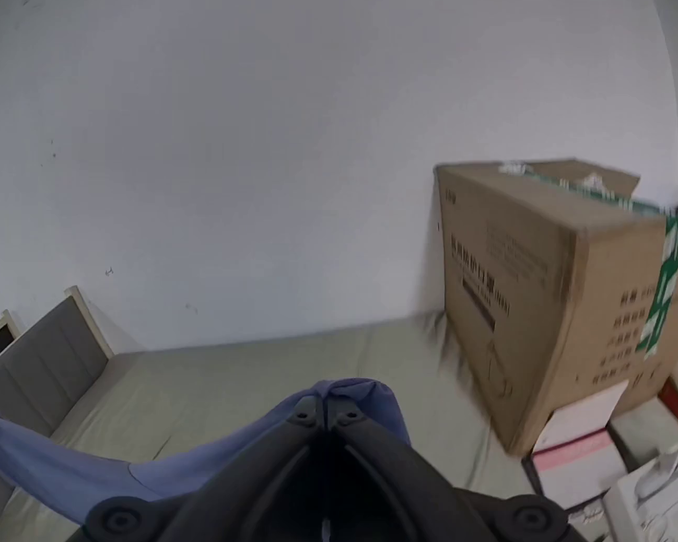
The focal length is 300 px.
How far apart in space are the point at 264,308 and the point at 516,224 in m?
0.846

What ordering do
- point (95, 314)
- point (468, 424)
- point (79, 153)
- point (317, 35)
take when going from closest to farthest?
point (468, 424) → point (317, 35) → point (79, 153) → point (95, 314)

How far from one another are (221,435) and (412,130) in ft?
3.313

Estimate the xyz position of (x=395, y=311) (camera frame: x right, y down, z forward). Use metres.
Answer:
(0.204, 0.146, 1.045)

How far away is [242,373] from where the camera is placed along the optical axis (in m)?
0.901

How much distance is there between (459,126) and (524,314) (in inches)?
23.86

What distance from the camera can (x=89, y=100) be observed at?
26.88 inches

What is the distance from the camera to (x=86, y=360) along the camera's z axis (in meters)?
0.939

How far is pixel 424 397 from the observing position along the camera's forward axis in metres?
0.701

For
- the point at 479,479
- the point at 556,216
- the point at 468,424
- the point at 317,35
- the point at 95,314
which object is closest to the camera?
the point at 556,216

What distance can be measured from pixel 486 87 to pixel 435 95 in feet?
0.566

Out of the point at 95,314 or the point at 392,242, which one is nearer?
the point at 392,242

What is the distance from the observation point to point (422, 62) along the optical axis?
706mm

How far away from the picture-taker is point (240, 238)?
0.925 m

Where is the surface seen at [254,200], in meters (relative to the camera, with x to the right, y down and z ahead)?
(-0.259, -0.219, 0.877)

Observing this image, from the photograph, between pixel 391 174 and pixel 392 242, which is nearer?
pixel 391 174

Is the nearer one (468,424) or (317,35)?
(468,424)

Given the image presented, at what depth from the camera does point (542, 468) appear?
428 millimetres

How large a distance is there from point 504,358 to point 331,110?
30.33 inches

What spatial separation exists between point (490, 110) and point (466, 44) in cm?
21.9

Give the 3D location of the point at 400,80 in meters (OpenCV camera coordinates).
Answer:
(0.183, -0.547, 0.732)

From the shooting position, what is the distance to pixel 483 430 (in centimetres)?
57.0

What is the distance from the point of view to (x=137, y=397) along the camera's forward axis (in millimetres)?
836
